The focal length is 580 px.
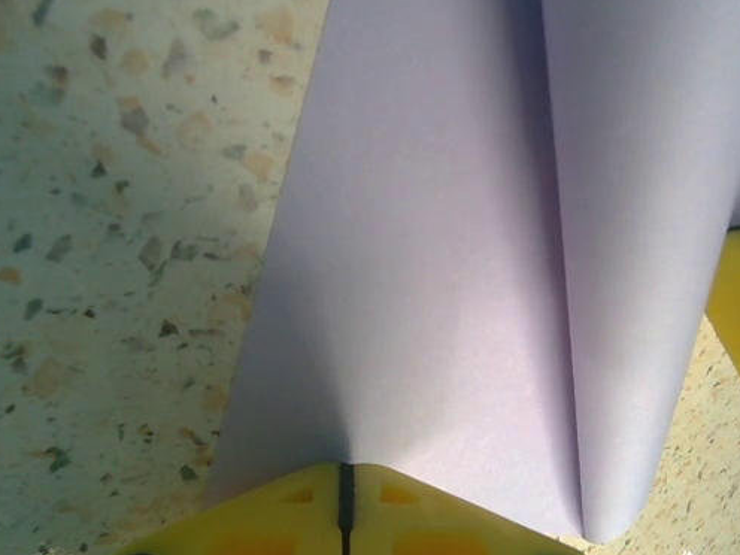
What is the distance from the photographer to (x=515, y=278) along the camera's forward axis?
9.4cm

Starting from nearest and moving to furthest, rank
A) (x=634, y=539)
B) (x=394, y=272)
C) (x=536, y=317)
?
(x=394, y=272) < (x=536, y=317) < (x=634, y=539)

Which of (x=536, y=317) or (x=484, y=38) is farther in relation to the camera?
(x=536, y=317)

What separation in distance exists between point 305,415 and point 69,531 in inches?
1.33

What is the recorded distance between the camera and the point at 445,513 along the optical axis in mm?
72

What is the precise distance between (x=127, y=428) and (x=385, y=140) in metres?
0.05

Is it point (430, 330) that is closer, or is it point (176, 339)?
point (176, 339)

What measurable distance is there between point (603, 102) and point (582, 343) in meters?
0.04

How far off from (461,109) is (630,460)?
83mm

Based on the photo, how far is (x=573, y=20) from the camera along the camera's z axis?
2.63 inches

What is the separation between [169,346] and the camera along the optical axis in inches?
2.66

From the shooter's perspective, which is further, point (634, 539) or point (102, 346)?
point (634, 539)

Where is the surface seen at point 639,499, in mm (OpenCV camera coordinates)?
(60, 49, 132)

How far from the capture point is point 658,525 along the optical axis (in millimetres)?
175

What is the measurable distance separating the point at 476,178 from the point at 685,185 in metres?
0.03

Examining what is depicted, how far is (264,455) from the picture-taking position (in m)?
0.08

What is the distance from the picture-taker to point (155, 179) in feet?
0.19

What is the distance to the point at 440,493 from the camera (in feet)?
0.26

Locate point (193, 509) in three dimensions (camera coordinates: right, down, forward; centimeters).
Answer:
(-2.5, 3.3, 8.0)

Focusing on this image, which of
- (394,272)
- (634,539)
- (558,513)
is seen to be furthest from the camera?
(634,539)

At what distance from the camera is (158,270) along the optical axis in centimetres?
6.3

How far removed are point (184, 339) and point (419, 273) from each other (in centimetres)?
3.4

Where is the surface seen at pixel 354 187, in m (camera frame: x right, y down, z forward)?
(-0.002, -0.011, 0.072)
